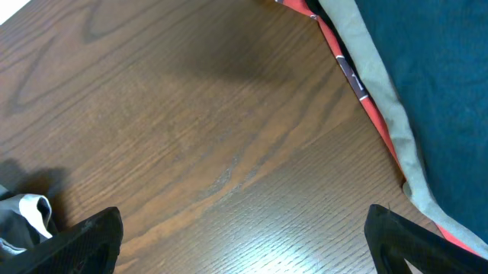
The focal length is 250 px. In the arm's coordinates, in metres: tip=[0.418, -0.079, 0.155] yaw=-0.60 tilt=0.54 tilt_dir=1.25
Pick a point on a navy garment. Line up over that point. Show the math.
Navy garment: at (429, 33)
Where the gripper would land: (267, 184)
Gap right in the picture ≈ 0.129 m
Gap up in the picture ≈ 0.125 m
Picture right, in the arm's axes = (cos(yaw), sin(yaw)) = (cos(-0.60), sin(-0.60)) = (0.825, -0.565)
Picture up, in the arm's axes = (-sin(yaw), cos(yaw)) = (0.565, 0.825)
Move = gap right × picture right + gap up × picture up = 0.129 × (0.825, -0.565) + 0.125 × (0.565, 0.825) = (0.177, 0.030) m
Target = tip + move = (0.418, -0.079) + (0.177, 0.030) = (0.595, -0.049) m
Distance to move = √(0.177² + 0.030²) = 0.180 m
Lined up already (within 0.02 m)? 0.180 ≥ 0.02, so no
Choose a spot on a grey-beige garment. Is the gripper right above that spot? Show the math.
Grey-beige garment: at (382, 90)
Where the gripper would land: (267, 184)
Gap right in the picture ≈ 0.101 m
Gap up in the picture ≈ 0.086 m
Picture right, in the arm's axes = (cos(yaw), sin(yaw)) = (cos(-0.60), sin(-0.60)) = (0.825, -0.565)
Picture up, in the arm's axes = (-sin(yaw), cos(yaw)) = (0.565, 0.825)
Move = gap right × picture right + gap up × picture up = 0.101 × (0.825, -0.565) + 0.086 × (0.565, 0.825) = (0.132, 0.014) m
Target = tip + move = (0.418, -0.079) + (0.132, 0.014) = (0.550, -0.065) m
Distance to move = √(0.132² + 0.014²) = 0.133 m
Lined up (within 0.02 m)? 0.133 ≥ 0.02, so no
